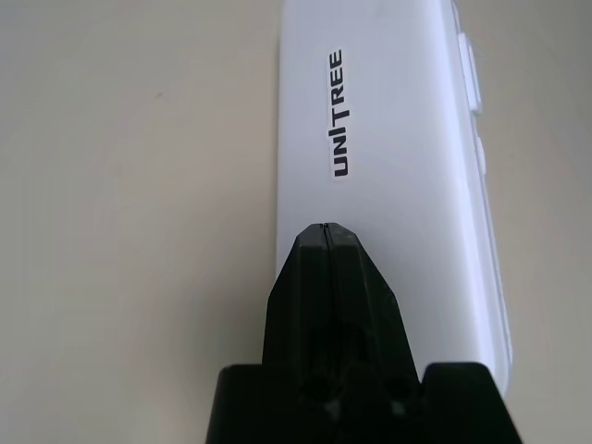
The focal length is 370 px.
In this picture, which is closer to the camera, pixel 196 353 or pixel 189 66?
pixel 196 353

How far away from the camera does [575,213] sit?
162 mm

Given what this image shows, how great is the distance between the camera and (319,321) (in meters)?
0.077

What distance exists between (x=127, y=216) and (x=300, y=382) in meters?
0.164

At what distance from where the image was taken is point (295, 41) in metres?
0.179

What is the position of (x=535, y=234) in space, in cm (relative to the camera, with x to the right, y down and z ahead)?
(10.6, 0.4, 16.2)

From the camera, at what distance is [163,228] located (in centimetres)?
18.9

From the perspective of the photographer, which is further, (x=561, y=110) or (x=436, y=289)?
(x=561, y=110)

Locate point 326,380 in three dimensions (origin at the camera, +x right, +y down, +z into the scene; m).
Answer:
(0.005, 0.027, 0.063)

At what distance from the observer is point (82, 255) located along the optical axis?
19.0 cm

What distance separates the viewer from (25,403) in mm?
171

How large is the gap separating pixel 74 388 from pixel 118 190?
0.101m

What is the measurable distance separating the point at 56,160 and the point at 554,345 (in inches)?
10.49

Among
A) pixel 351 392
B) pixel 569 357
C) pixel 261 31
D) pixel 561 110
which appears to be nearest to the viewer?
pixel 351 392

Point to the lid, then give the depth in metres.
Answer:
[388,138], 0.131 metres

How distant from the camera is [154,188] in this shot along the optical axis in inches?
7.79

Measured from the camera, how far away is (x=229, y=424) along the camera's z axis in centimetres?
5.6

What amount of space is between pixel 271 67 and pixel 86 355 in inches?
7.12
